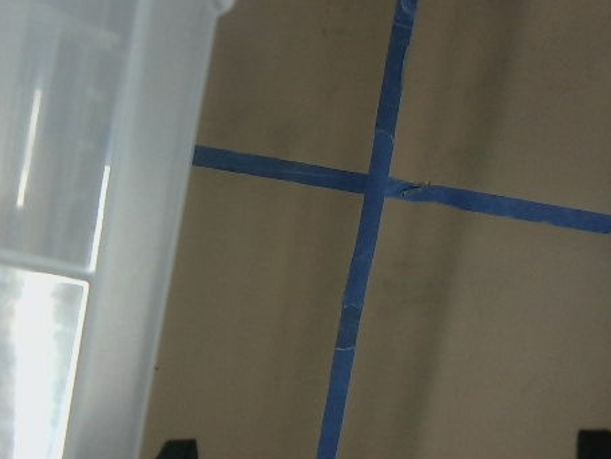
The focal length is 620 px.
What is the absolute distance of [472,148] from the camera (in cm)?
29.9

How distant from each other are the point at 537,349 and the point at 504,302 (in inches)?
1.21

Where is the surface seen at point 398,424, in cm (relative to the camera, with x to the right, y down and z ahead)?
(4.8, 10.0, 31.9)

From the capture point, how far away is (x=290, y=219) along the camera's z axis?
11.98 inches

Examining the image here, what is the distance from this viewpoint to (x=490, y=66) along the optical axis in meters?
0.293

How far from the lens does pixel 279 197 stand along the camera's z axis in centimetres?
30.3

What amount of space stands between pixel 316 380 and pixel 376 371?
0.031 m

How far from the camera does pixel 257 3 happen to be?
290 mm

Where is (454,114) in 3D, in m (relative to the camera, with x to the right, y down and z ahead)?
(0.072, -0.055, 0.296)

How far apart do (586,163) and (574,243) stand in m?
0.040

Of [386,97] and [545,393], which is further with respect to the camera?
[545,393]

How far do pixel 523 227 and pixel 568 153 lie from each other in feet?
0.138

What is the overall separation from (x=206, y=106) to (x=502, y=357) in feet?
0.633

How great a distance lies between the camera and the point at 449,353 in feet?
1.029

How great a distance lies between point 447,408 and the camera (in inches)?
12.52

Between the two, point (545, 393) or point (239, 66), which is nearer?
point (239, 66)

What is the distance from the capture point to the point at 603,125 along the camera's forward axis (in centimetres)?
29.7

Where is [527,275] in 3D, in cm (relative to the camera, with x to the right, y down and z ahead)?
(11.1, 2.3, 30.8)

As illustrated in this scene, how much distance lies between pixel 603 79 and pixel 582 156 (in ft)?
0.124

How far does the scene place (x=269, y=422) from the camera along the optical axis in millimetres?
319
